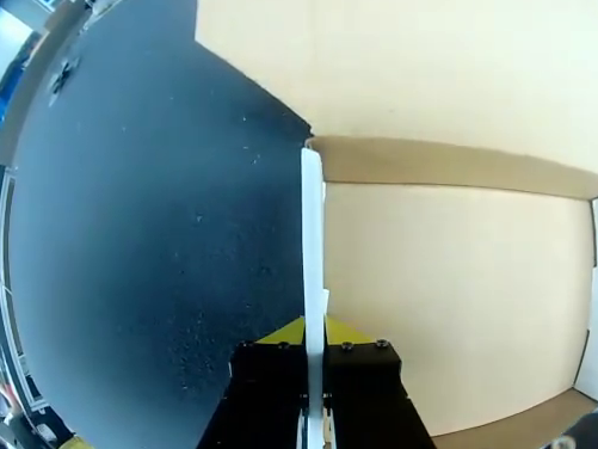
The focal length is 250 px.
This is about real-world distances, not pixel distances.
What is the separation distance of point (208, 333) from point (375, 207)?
10.6cm

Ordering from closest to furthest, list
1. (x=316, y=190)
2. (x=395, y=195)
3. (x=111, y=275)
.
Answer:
(x=316, y=190), (x=395, y=195), (x=111, y=275)

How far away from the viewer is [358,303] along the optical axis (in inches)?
4.33

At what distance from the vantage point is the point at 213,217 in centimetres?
12.3

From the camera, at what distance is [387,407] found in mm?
53

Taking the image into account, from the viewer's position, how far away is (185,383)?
117 millimetres

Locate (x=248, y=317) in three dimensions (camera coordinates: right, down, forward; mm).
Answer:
(-25, 44, 114)

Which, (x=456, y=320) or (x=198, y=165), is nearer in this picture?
(x=456, y=320)

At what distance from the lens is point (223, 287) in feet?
0.387

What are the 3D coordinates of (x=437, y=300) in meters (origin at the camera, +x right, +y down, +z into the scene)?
(0.067, 0.037, 0.106)

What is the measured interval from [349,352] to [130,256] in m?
0.138

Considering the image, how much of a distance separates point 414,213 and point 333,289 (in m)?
0.053

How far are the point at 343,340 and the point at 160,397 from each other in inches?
5.42

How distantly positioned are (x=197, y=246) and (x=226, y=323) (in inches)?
1.64

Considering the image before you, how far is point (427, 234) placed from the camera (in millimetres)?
109

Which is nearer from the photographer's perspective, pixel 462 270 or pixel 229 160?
pixel 462 270

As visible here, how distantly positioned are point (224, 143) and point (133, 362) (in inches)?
6.18

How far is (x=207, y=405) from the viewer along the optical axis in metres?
0.113

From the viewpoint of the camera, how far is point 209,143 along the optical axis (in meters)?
0.131

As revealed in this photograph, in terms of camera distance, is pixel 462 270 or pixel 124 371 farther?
pixel 124 371

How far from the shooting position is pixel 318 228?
8.7cm

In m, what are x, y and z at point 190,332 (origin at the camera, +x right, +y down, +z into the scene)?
(-0.060, 0.058, 0.119)

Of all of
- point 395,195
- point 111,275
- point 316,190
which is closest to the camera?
point 316,190
